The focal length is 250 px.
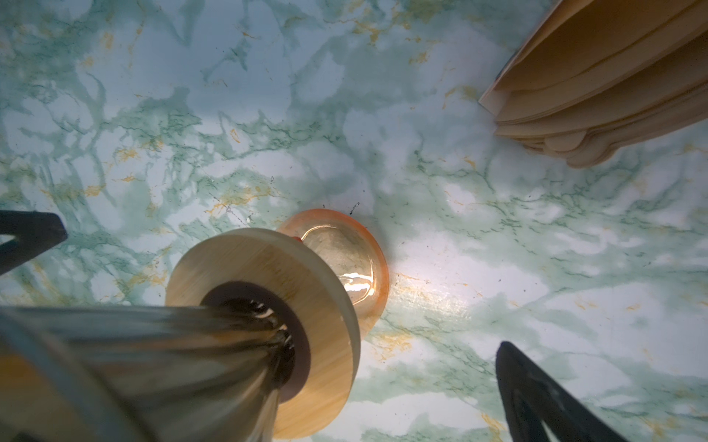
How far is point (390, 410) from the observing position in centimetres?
22.7

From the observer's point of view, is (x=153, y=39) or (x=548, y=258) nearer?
(x=548, y=258)

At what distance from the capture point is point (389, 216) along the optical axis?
191 millimetres

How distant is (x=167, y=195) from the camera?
24.0 cm

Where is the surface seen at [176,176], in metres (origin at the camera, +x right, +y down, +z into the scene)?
(-0.187, -0.034, 0.233)

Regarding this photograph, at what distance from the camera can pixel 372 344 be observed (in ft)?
0.712

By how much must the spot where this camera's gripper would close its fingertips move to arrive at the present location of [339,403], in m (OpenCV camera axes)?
(-0.015, 0.029, 0.016)

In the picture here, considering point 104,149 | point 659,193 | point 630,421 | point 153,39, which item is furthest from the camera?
point 104,149

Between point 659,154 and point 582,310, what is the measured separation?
10.2 centimetres

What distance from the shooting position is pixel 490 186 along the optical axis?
0.558ft

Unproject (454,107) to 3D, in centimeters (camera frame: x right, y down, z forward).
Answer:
(5.3, -6.7, 16.6)

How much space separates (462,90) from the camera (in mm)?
162

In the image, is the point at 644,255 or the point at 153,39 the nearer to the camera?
the point at 644,255

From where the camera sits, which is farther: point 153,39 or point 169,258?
point 169,258

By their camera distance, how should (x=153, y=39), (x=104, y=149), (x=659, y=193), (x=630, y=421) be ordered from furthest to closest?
(x=104, y=149) → (x=153, y=39) → (x=630, y=421) → (x=659, y=193)

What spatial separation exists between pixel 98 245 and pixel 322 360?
0.336 metres

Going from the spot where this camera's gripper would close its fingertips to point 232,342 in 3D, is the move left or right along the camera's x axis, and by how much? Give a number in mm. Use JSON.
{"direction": "left", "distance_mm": 47}

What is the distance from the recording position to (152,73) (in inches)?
8.52

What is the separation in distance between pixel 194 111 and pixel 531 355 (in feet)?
1.086

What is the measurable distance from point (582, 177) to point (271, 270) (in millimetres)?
187

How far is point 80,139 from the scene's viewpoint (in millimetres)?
252

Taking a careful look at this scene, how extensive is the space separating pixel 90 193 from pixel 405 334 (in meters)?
0.354

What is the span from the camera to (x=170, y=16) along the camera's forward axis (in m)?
0.202

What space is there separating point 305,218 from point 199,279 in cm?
8.8

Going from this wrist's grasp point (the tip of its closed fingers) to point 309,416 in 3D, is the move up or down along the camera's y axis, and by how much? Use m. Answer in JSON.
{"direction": "down", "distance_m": 0.038}

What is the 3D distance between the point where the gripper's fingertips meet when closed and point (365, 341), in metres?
0.136

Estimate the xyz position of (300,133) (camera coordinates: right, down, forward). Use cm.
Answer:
(-5.8, -6.0, 19.4)
